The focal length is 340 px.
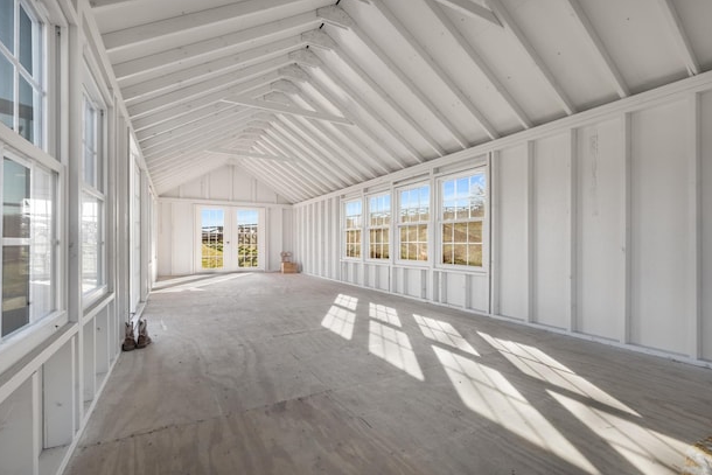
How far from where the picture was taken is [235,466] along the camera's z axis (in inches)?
71.7

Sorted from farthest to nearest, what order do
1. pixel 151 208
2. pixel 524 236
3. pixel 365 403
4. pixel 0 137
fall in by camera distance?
pixel 151 208
pixel 524 236
pixel 365 403
pixel 0 137

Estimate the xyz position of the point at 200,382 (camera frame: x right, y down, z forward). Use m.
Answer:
(-1.35, 1.26, 2.92)

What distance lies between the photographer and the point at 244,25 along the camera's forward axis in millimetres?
3667

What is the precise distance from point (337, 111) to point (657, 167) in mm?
4957

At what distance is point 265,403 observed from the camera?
100 inches

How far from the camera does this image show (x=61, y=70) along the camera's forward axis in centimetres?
188

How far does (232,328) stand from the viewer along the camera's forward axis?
4.74m

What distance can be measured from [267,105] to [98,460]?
197 inches

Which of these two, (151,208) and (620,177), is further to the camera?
(151,208)

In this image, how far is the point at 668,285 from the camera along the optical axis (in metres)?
3.51

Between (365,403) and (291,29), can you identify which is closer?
(365,403)

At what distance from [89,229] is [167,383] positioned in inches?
56.0

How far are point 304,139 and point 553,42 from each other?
5646 mm

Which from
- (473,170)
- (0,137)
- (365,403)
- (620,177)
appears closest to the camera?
(0,137)

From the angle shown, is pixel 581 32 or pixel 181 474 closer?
pixel 181 474

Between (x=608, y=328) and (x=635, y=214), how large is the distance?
1.38 m

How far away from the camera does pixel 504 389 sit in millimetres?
2737

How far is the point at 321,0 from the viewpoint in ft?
13.2

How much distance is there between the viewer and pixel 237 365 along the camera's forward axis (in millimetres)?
3312

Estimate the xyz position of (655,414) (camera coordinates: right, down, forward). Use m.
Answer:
(2.10, 1.24, 2.34)

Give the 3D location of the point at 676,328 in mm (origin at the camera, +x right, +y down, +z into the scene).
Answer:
(3327, 946, 3462)

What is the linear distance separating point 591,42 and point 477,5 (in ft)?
4.02
